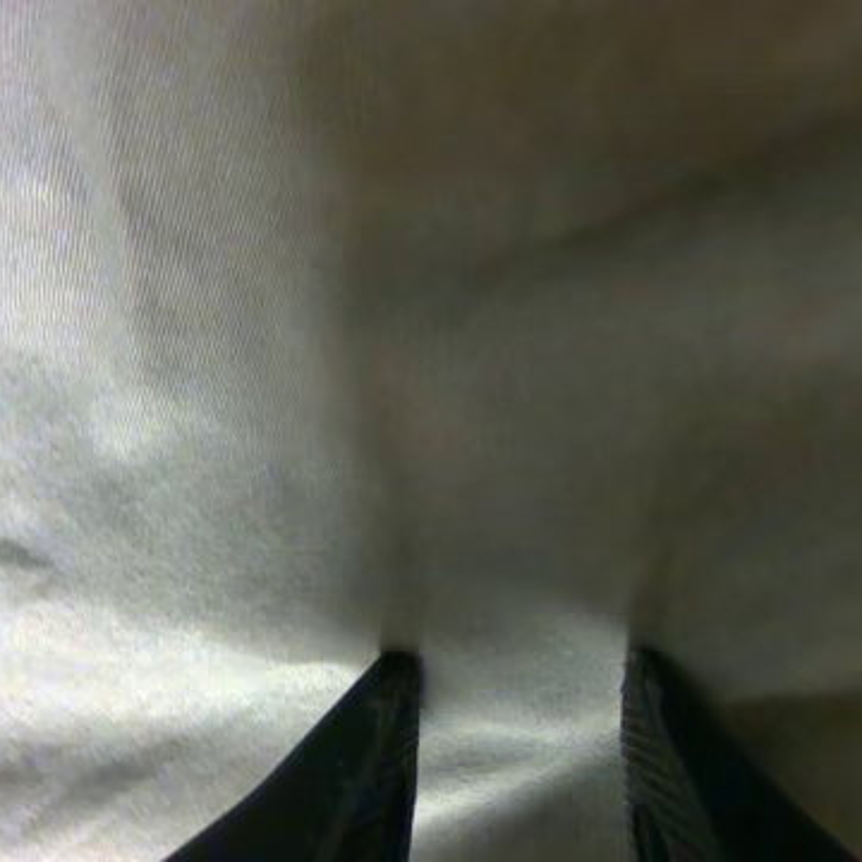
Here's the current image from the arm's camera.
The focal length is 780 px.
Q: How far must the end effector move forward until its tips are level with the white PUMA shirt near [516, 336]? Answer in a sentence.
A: Projected onto the approach axis, the distance from the fingertips to the white PUMA shirt comes to 20mm.
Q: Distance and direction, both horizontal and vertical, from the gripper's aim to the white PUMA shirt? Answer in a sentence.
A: The end effector points straight at the white PUMA shirt after shifting 1mm to the left and 41mm up.
